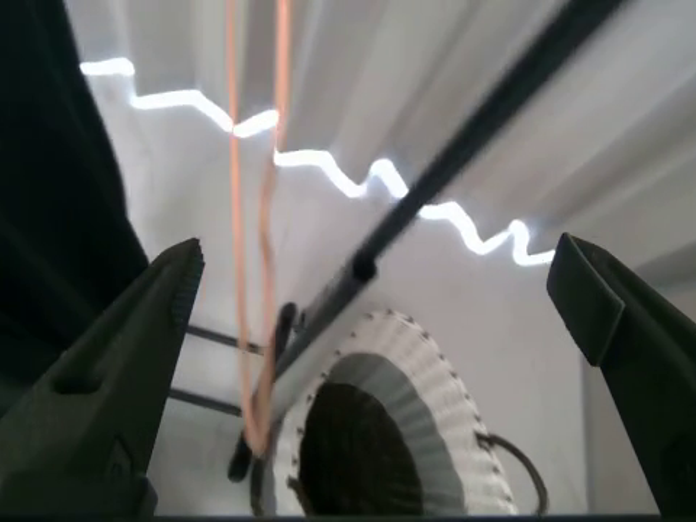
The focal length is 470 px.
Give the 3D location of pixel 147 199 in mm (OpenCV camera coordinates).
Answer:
(-498, -152, 1154)

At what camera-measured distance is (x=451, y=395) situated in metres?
0.789

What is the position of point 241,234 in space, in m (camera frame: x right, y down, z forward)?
(-0.281, -0.070, 1.235)

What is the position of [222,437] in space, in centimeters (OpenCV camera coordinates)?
(-28.1, 39.4, 104.1)

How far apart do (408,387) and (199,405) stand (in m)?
0.481

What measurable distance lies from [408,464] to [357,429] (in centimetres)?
12.2

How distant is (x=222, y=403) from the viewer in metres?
1.058

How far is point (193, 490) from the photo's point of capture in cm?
100.4

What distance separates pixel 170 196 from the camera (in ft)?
3.897

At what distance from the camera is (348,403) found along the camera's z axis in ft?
3.106

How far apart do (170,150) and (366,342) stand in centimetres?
77.2

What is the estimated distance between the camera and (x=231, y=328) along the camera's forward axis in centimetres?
113.6

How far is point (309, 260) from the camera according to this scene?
4.191 ft

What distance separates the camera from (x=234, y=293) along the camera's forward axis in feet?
3.857

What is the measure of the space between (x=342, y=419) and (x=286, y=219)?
57.6 centimetres

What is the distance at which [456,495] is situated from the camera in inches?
31.91

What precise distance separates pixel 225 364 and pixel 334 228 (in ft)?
1.562
